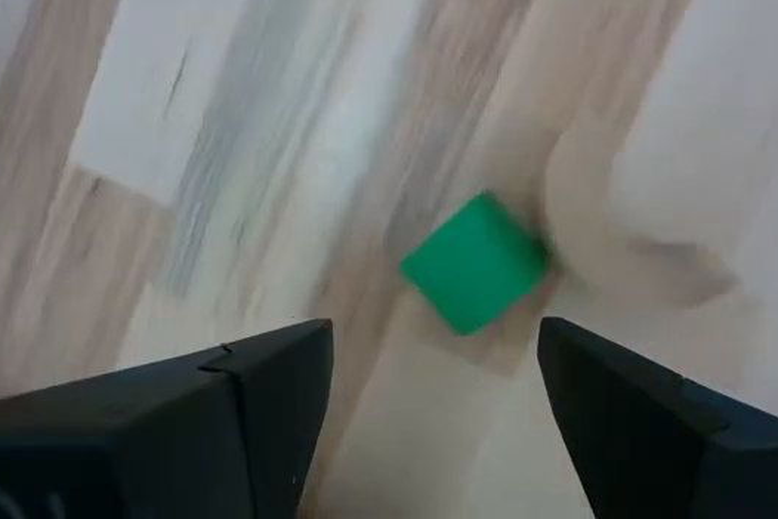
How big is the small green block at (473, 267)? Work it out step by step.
Actual size ≈ 3.6 cm
Edges: (433, 304), (520, 226)
Size in pixels = √((520 - 433)² + (304 - 226)²) = 117 px
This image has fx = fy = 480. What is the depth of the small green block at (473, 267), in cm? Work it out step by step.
Distance from the camera = focal length × actual size / size in pixels = 480 × 3.6 / 117 = 14.8 cm
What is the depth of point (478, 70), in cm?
15.6
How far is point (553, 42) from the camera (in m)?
0.153
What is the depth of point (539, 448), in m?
0.162
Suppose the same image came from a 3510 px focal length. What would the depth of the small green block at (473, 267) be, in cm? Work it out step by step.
Distance from the camera = focal length × actual size / size in pixels = 3510 × 3.6 / 117 = 108.0 cm
